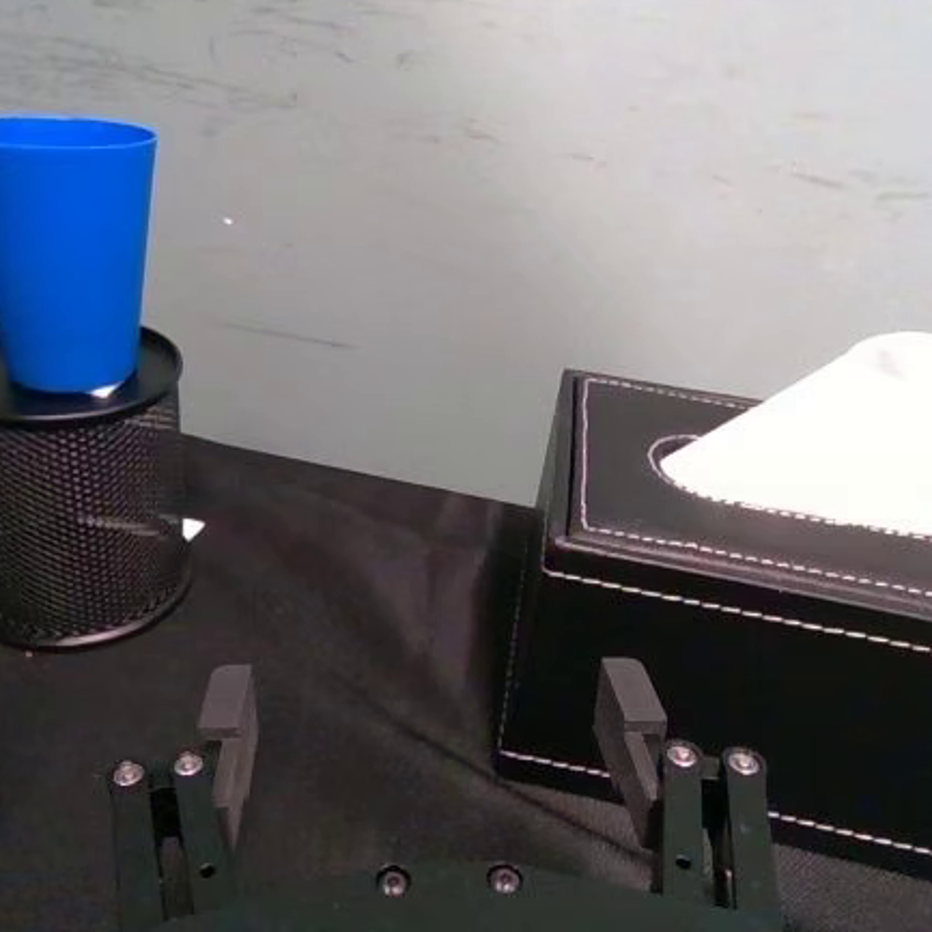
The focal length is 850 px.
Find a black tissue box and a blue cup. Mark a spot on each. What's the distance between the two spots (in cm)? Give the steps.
Black tissue box: pixel (879, 661), depth ≈ 22.0 cm
Blue cup: pixel (57, 188), depth ≈ 24.5 cm
Gap across the image ≈ 25.9 cm
Depth gap = 24.5 − 22.0 = 2.5 cm
Straight-line distance = √(gap across the image² + depth gap²) = √(25.9² + 2.5²) = 26.0 cm
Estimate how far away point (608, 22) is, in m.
0.548
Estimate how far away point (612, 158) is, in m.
0.584
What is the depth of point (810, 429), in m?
0.267
